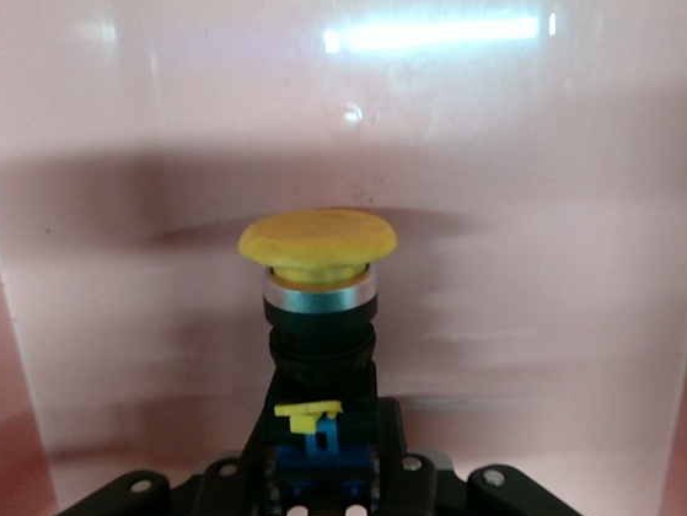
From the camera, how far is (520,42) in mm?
123

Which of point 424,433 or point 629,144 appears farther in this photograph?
point 424,433

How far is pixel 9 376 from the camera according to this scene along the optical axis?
0.512ft

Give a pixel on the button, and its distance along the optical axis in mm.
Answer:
(317, 238), 117 mm

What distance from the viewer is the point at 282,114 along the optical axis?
0.131 meters

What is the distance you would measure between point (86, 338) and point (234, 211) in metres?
0.066

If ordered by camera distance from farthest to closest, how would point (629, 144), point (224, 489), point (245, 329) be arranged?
point (245, 329) > point (629, 144) > point (224, 489)

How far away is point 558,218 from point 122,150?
127 millimetres

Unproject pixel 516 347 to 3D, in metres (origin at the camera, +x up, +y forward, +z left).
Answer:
(-0.028, 0.149, -0.055)

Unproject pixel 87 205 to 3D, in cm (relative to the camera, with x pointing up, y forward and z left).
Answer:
(1.5, 14.2, 7.5)

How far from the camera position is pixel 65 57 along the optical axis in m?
0.130

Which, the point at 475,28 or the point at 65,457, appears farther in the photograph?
the point at 65,457

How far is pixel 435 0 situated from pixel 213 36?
5.9 centimetres

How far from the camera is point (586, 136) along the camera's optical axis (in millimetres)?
129

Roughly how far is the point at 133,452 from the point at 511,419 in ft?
0.428

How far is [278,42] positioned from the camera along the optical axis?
126 mm

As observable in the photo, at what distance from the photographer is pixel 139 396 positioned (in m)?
0.160

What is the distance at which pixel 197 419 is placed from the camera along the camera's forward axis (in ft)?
0.532
